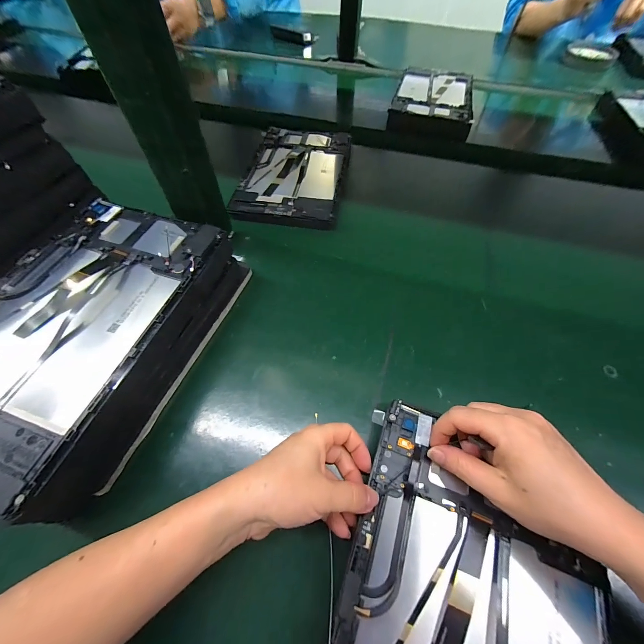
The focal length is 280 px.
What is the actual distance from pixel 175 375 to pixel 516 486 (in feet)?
0.865

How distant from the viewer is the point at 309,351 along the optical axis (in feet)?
0.920

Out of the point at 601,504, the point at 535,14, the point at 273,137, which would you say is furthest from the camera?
the point at 535,14

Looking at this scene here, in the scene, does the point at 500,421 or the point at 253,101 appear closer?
the point at 500,421

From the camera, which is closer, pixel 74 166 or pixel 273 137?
pixel 74 166

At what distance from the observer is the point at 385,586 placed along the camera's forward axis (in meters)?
0.169

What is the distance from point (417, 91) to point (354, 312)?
0.555 metres

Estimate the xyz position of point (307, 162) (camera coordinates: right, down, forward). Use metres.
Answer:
(-0.024, -0.256, 0.443)

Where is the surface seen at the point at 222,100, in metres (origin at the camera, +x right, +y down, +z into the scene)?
(-0.313, -0.694, 0.865)

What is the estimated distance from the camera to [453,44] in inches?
27.52

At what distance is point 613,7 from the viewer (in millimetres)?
754

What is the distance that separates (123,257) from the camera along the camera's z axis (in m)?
0.247

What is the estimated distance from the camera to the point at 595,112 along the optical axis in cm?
61.5

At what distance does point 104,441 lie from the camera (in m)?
0.195

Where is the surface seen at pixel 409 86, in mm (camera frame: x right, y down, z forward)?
(182, -490, 574)

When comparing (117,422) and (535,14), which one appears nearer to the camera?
(117,422)

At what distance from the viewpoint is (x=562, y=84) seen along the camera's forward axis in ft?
2.709

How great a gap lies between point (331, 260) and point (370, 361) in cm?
14.0

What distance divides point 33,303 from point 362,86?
891 millimetres

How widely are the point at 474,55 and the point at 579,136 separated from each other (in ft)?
1.739

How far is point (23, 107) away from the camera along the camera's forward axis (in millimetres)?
253

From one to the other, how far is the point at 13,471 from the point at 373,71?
0.981 metres

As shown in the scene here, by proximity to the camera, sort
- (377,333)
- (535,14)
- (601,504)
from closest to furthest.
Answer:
(601,504)
(377,333)
(535,14)
